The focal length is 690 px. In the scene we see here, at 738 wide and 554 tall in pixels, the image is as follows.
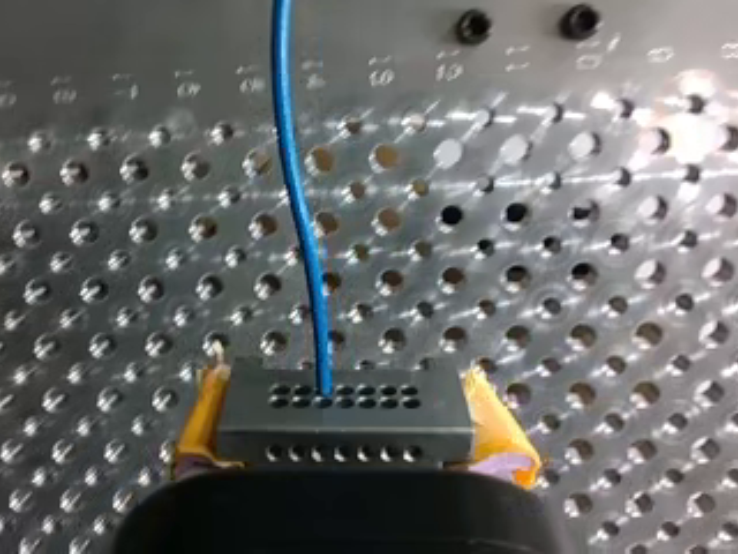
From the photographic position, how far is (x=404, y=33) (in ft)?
0.683

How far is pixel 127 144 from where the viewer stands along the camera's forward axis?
0.219 metres

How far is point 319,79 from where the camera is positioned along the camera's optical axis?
0.696 feet

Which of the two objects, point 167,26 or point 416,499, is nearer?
point 416,499

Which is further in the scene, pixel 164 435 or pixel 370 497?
pixel 164 435

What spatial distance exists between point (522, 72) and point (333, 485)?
16.0 cm

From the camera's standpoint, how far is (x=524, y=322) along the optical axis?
226 millimetres

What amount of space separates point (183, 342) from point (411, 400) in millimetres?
132

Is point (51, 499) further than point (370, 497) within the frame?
Yes

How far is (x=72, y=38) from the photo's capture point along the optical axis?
0.213 m

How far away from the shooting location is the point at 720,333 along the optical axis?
224 mm

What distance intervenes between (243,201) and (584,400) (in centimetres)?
12.9

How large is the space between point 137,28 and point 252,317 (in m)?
0.096

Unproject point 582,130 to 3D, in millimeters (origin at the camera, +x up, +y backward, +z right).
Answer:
(43, -212, 63)

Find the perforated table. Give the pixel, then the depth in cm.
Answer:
[651,287], 22.1 cm

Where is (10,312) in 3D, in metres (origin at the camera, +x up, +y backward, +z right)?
(-0.012, -0.234, -0.123)

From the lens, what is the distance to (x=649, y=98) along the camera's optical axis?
20.9cm

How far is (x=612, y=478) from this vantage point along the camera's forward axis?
0.781ft

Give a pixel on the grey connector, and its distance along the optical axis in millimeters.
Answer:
(344, 405), 121 millimeters
